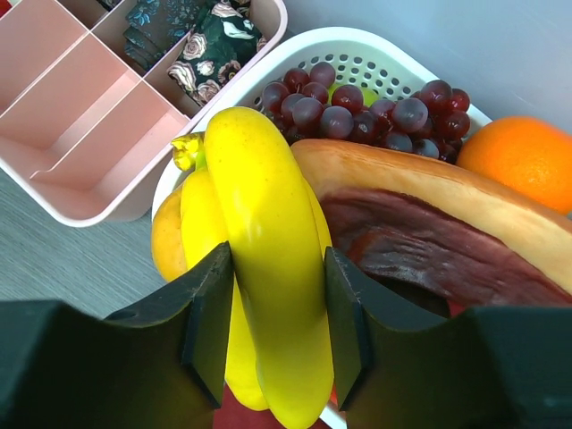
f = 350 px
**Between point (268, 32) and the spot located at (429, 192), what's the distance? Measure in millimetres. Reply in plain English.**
The distance of point (268, 32) from the spot located at (429, 192) is about 183 millimeters.

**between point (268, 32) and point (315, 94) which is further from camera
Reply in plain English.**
Given point (268, 32) and point (315, 94), the farther one from the lens is point (268, 32).

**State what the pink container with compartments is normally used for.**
It is used for sorting and storing small items.

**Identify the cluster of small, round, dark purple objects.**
a bunch of grapes

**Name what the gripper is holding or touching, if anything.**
a bunch of yellow toy bananas

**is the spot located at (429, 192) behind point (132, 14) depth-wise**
no

